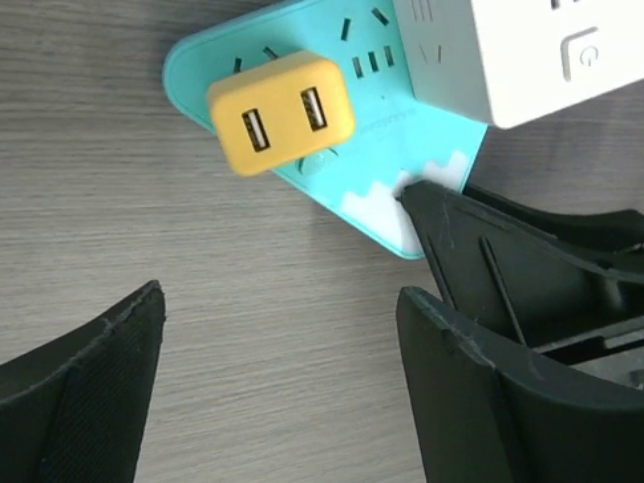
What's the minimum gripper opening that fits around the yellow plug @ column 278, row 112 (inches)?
approximately 1.6 inches
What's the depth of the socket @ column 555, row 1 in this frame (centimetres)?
approximately 13.6 centimetres
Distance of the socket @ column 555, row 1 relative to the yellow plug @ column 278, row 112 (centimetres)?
approximately 8.0 centimetres
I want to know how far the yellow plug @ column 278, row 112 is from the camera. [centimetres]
approximately 15.7 centimetres
